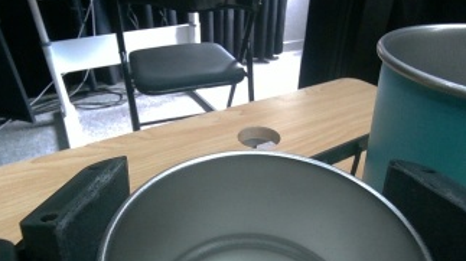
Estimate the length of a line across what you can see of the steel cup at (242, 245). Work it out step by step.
Actual size ≈ 7.1 cm
Edge pixels: (103, 245), (421, 245)
Size in the image = 421 − 103 = 318 px
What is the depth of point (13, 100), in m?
1.357
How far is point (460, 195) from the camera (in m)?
0.073
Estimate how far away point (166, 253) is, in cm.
9.1
